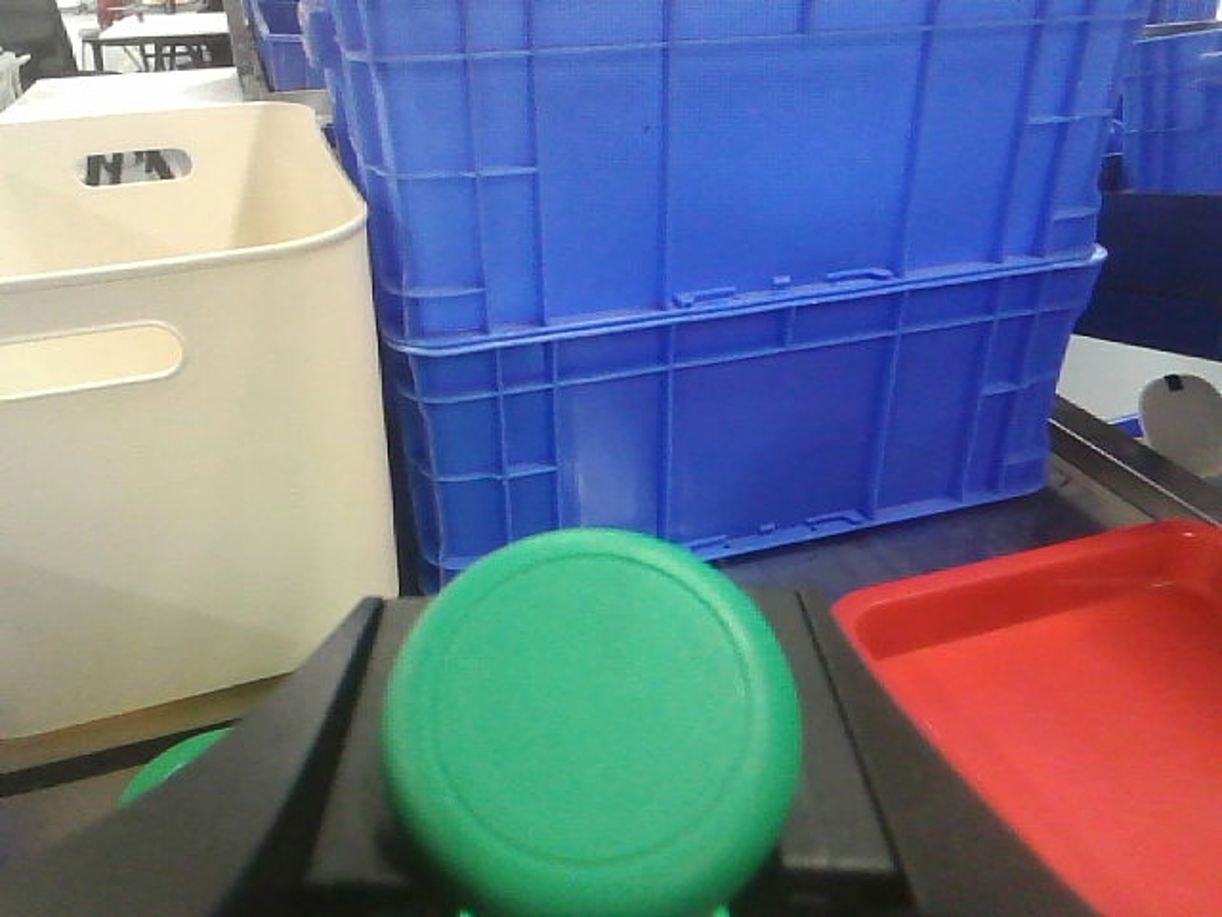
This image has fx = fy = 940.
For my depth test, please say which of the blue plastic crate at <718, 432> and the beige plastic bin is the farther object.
the blue plastic crate
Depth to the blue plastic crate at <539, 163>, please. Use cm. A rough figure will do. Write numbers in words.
forty-three centimetres
